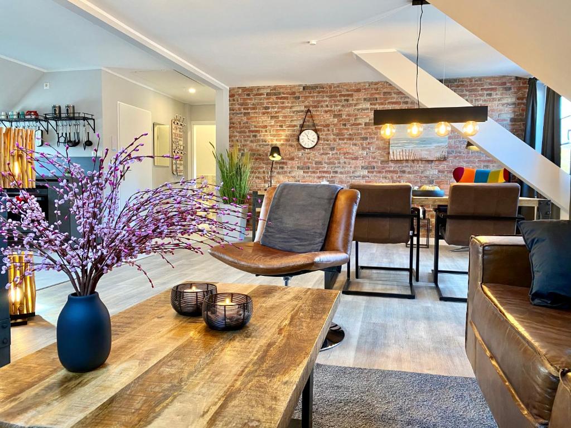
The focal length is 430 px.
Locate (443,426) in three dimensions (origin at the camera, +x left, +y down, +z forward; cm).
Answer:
(-56, 76, 154)

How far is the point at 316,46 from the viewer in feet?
17.0

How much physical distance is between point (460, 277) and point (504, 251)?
8.05 ft

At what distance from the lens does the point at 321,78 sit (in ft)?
22.1

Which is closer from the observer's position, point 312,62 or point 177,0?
point 177,0

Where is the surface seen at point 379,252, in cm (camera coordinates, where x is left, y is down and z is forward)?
(-124, 50, 571)

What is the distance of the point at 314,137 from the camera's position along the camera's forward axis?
712 cm

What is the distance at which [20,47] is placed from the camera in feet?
17.9

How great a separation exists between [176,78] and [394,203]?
474 centimetres

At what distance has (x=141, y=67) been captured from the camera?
246 inches

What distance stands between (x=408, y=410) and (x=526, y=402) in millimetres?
577

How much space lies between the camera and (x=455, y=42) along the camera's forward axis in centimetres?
500

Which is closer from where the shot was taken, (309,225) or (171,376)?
(171,376)

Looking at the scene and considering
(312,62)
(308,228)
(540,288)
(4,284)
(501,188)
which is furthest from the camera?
(312,62)

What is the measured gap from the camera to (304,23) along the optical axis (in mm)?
4422

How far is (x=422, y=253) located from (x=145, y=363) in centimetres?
508

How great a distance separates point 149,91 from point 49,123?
178 cm

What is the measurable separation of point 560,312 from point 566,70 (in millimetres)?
1810

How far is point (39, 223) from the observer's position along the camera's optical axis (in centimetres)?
93

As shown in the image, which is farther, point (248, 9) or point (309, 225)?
point (248, 9)

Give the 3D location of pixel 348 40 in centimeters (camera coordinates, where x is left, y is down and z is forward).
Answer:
(-72, -200, 498)

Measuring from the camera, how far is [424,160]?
22.1ft

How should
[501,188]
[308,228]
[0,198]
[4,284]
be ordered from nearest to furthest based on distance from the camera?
[0,198] < [4,284] < [308,228] < [501,188]
